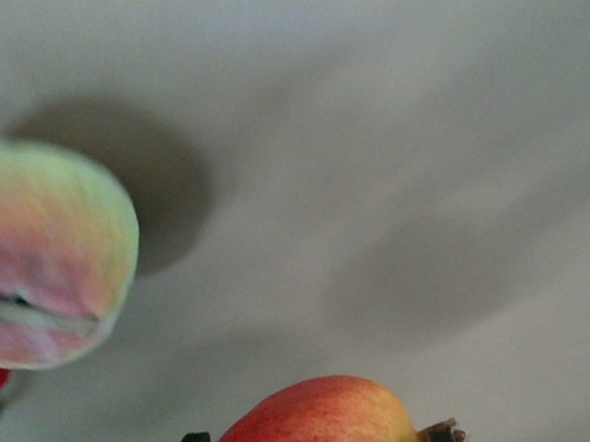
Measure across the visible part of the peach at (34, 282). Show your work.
Real size ≈ 7.7 cm
Endpoints: (34, 143), (34, 369)
Size in the image = 369 - 143 = 226 px
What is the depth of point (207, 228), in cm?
22.1
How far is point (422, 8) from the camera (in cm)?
18.1
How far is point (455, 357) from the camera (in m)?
0.28
